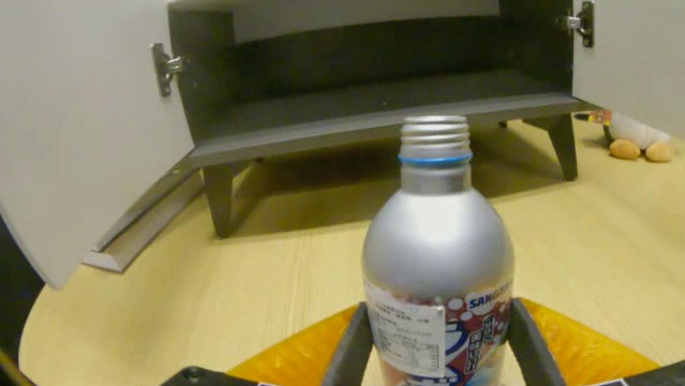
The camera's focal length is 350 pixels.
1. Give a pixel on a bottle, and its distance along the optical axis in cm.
(x=437, y=284), 10.0 cm
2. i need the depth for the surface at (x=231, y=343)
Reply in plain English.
About 26.7 cm.
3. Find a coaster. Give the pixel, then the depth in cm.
I'd need a view that shows the coaster, and this one doesn't.
